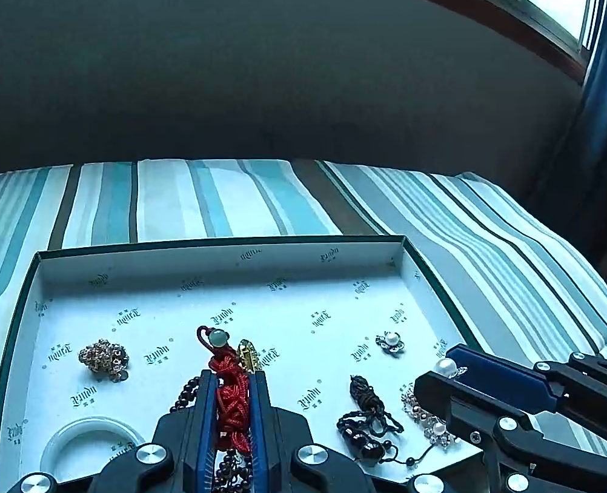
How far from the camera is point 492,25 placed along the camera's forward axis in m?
0.750

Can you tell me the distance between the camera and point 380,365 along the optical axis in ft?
0.881

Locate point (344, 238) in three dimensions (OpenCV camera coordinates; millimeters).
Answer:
(36, -8, 330)

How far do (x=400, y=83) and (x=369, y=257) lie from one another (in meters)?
0.608

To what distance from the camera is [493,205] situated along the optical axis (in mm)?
624

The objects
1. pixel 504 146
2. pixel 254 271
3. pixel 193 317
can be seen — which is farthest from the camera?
pixel 504 146

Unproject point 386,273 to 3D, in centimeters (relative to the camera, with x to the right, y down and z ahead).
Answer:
(8.2, 2.5, 35.7)

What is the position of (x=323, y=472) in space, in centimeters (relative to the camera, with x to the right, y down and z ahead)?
(0.6, 4.8, 7.0)

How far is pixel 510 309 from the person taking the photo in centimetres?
36.3

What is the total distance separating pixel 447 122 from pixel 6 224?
96.4 cm

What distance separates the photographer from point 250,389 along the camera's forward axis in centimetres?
10.5

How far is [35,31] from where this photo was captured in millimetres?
449

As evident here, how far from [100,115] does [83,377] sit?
0.573 meters

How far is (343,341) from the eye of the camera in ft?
0.917

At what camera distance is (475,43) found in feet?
2.535

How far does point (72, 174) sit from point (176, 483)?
48.8 centimetres

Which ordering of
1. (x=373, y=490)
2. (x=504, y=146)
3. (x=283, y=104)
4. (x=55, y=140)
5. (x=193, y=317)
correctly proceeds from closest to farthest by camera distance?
1. (x=373, y=490)
2. (x=193, y=317)
3. (x=55, y=140)
4. (x=283, y=104)
5. (x=504, y=146)

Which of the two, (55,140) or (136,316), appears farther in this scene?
(55,140)

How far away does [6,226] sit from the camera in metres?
0.326

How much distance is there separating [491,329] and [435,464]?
0.168 metres

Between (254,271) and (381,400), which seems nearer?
(381,400)

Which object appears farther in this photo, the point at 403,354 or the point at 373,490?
the point at 403,354

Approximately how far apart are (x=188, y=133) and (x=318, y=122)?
278 millimetres
